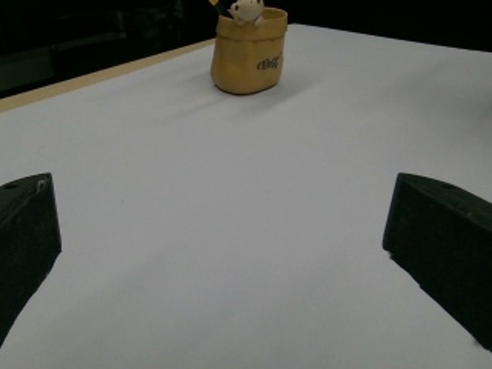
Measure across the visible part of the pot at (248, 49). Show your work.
Physical span ≈ 7.0 cm
Opposite edges: (249, 23), (249, 93)
Apparent span = 93 - 23 = 70 px
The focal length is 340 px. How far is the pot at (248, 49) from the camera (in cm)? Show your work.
Depth = focal length · physical span / apparent span = 340 · 7.0 / 70 = 34.0 cm
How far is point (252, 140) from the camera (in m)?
0.299
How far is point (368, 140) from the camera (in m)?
0.293
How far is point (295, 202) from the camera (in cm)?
23.1
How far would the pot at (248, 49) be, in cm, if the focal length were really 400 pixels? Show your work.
Depth = focal length · physical span / apparent span = 400 · 7.0 / 70 = 40.0 cm
